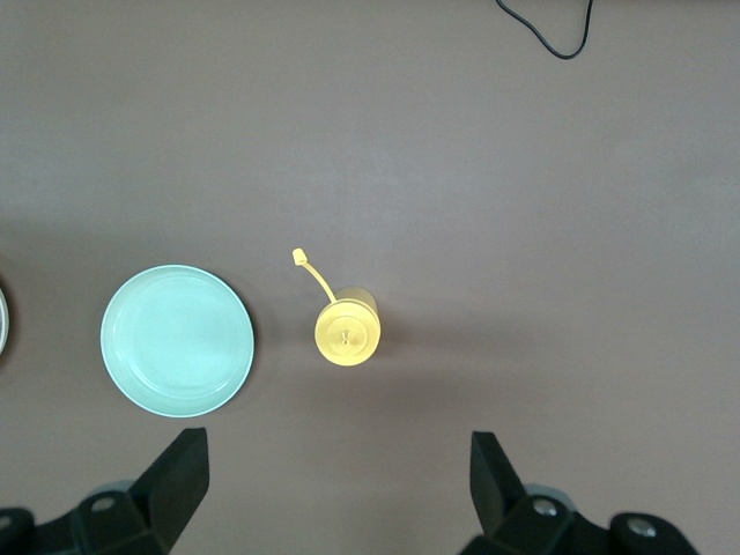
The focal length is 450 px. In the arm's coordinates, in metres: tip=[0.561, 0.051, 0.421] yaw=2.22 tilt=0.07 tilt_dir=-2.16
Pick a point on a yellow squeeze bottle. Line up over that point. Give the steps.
Yellow squeeze bottle: at (346, 335)
Where the gripper would land: (365, 331)
Gap right in the picture ≈ -0.017 m
Gap up in the picture ≈ -0.005 m
Picture right, in the arm's axes = (cos(yaw), sin(yaw)) = (cos(2.22), sin(2.22)) = (-0.605, 0.797)
Picture up, in the arm's axes = (-sin(yaw), cos(yaw)) = (-0.797, -0.605)
Move = gap right · picture right + gap up · picture up = -0.017 · (-0.605, 0.797) + (-0.005) · (-0.797, -0.605) = (0.014, -0.011) m
Target = tip + move = (0.561, 0.051) + (0.014, -0.011) = (0.575, 0.040) m
Distance to move = √(0.014² + (-0.011)²) = 0.018 m
Lined up already (within 0.02 m)? 0.018 < 0.02, so yes
